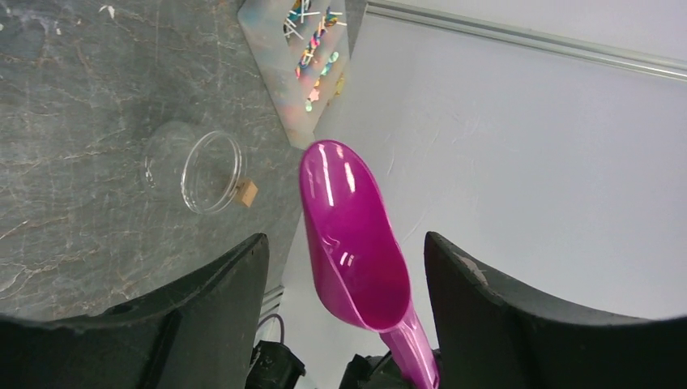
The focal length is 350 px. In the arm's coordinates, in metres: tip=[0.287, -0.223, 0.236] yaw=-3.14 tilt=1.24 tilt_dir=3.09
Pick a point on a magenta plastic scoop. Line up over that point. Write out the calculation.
Magenta plastic scoop: pixel (356, 257)
Where the gripper would land: left of the picture
Error right in the picture ≈ 0.019 m
Error up in the picture ≈ -0.053 m
Picture right, in the arm's axes = (cos(yaw), sin(yaw)) = (cos(-3.14), sin(-3.14)) = (-1.000, -0.002)
Picture up, in the arm's axes = (-sin(yaw), cos(yaw)) = (0.002, -1.000)
Move = error right * picture right + error up * picture up = 0.019 * (-1.000, -0.002) + (-0.053) * (0.002, -1.000) = (-0.019, 0.053) m
Target = tip + move = (0.287, -0.223) + (-0.019, 0.053) = (0.268, -0.170) m
Length of the move = sqrt((-0.019)^2 + 0.053^2) = 0.056 m
Already lined up (within 0.02 m)? 0.056 >= 0.02, so no
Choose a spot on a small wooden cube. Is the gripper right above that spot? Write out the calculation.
Small wooden cube: pixel (246, 186)
Where the gripper would land: left of the picture
Error right in the picture ≈ 0.163 m
Error up in the picture ≈ -0.240 m
Picture right, in the arm's axes = (cos(yaw), sin(yaw)) = (cos(-3.14), sin(-3.14)) = (-1.000, -0.002)
Picture up, in the arm's axes = (-sin(yaw), cos(yaw)) = (0.002, -1.000)
Move = error right * picture right + error up * picture up = 0.163 * (-1.000, -0.002) + (-0.240) * (0.002, -1.000) = (-0.163, 0.240) m
Target = tip + move = (0.287, -0.223) + (-0.163, 0.240) = (0.124, 0.017) m
Length of the move = sqrt((-0.163)^2 + 0.240^2) = 0.290 m
Lined up (within 0.02 m)? 0.290 >= 0.02, so no
